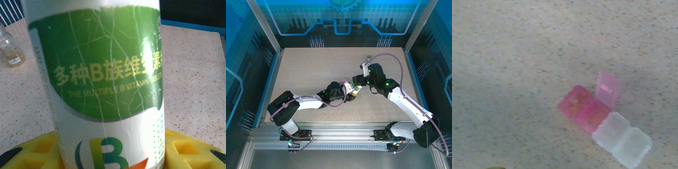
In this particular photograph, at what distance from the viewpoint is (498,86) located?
403 millimetres

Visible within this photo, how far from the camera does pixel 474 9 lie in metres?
0.48

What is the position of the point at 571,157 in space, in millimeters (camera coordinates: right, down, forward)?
(8, 86, 328)

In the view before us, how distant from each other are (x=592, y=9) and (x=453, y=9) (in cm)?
25.1

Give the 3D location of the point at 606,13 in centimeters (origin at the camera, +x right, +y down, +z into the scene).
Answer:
(6.0, -10.4, 39.8)

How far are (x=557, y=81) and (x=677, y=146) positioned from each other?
0.17 metres

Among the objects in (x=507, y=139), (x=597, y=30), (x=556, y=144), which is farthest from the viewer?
(x=597, y=30)

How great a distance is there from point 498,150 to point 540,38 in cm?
16.8

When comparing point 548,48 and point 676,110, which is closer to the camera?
point 676,110

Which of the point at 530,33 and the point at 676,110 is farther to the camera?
the point at 530,33

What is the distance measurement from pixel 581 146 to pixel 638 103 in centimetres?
8.6

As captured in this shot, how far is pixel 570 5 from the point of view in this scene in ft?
1.40

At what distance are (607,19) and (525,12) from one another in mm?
137

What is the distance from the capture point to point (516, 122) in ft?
1.22

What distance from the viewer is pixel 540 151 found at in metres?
0.34

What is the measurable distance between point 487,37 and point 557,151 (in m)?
0.22

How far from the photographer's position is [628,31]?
0.37 meters

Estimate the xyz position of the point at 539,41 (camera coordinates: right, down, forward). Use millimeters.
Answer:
(-37, -63, 414)

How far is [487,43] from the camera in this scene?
0.44 m

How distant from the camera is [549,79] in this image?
382 millimetres

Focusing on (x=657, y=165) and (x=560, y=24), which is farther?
(x=560, y=24)

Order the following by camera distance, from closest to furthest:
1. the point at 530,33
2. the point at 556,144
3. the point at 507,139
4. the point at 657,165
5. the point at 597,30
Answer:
the point at 657,165, the point at 556,144, the point at 507,139, the point at 597,30, the point at 530,33

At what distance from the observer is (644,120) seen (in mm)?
317
